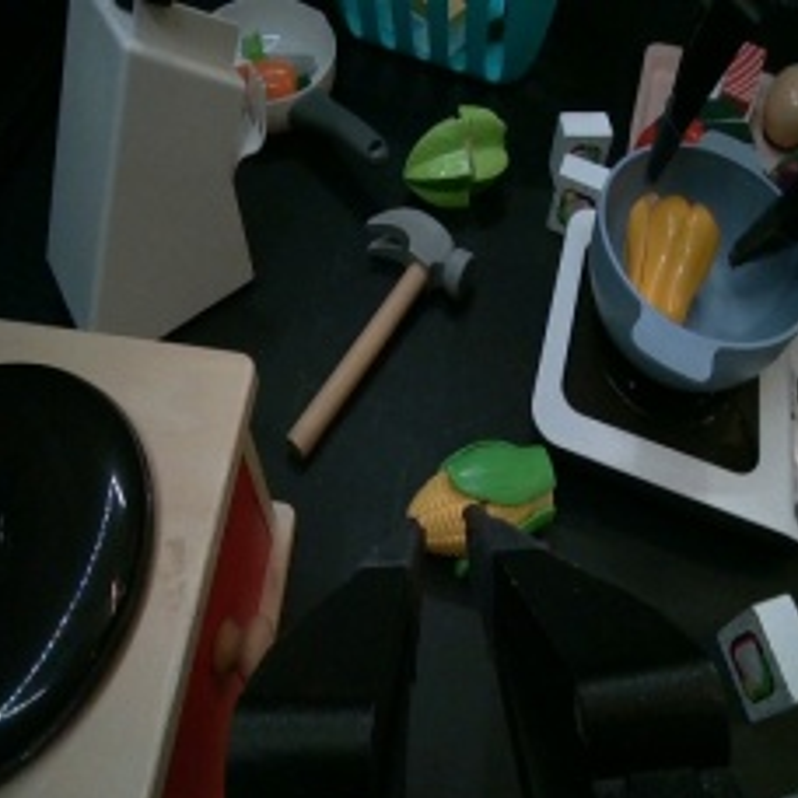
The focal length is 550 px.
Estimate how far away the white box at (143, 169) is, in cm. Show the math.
True size ~ 9.6 cm
Edges: (54, 161), (232, 177)
Size in pixels = sqrt((232 - 54)**2 + (177 - 161)**2) = 179 px
Distance = focal length * true size / size in pixels = 550 * 9.6 / 179 = 29.5 cm
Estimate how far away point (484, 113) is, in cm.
36.3
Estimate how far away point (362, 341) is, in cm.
31.2
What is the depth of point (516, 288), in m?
0.354
